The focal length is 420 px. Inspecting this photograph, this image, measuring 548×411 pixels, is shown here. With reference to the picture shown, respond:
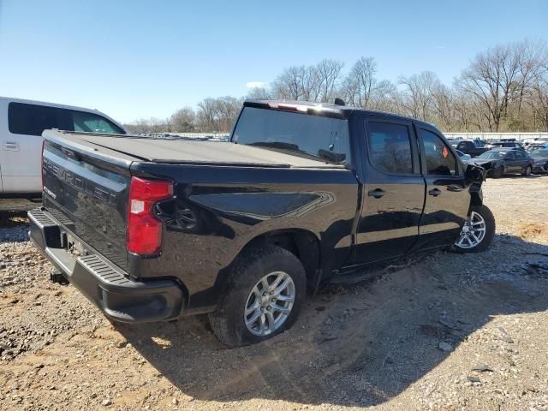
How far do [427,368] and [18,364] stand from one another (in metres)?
2.92

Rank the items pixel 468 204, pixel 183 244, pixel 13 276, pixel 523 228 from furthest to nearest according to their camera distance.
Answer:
pixel 523 228, pixel 468 204, pixel 13 276, pixel 183 244

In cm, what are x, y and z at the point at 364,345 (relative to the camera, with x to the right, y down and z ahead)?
(74, 114, 346)

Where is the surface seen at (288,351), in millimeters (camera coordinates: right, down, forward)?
(116, 1128, 3277)

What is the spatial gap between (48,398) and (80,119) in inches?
222

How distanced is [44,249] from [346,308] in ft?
8.98

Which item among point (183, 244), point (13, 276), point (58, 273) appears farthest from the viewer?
point (13, 276)

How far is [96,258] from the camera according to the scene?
115 inches

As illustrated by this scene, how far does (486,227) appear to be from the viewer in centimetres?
602

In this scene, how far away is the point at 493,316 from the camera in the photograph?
4066 millimetres

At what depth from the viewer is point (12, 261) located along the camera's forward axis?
4.77m

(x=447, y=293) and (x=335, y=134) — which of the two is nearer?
(x=335, y=134)

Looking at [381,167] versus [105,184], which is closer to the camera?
[105,184]

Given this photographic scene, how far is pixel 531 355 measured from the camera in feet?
11.0

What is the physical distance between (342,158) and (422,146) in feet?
4.29

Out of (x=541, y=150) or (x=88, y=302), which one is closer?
(x=88, y=302)

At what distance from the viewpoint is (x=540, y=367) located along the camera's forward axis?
3.20 m

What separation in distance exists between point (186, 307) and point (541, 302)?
3729 millimetres

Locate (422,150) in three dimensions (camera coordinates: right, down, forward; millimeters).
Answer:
(1595, -593, 4555)

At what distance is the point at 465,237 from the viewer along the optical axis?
5.99 m

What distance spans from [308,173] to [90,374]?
209 cm

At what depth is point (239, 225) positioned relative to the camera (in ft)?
9.40

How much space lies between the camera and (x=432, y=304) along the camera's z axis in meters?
4.29
